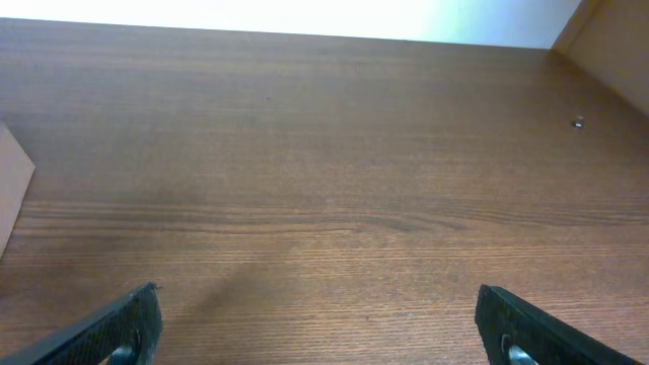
To line up with the small brown cardboard box at (16, 166), the gripper must shift left.
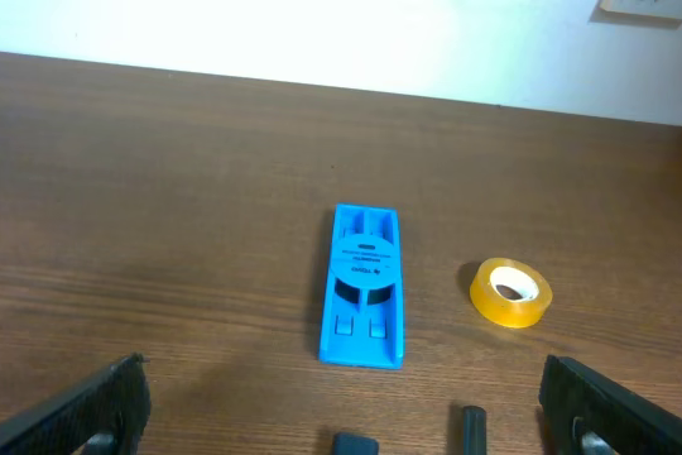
To line up with the small yellow tape roll at (517, 314), the gripper must shift right.
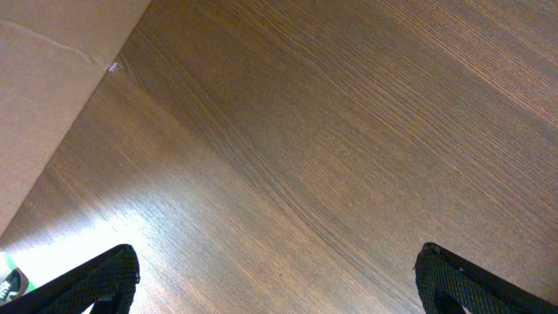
To line up with the cardboard at (63, 35), the gripper must shift left.
